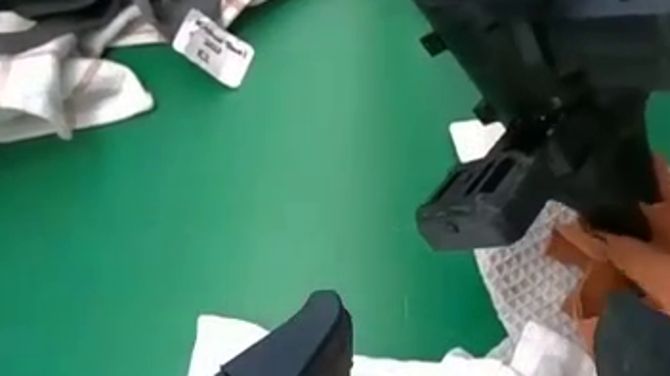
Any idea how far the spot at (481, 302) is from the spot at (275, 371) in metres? 0.286 m
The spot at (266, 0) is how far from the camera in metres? 0.469 m
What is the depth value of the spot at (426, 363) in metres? 0.326 m
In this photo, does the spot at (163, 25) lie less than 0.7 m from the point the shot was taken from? Yep
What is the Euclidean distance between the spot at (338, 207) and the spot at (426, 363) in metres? 0.110 m
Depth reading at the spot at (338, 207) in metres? 0.382 m
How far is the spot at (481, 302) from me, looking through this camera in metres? 0.342 m
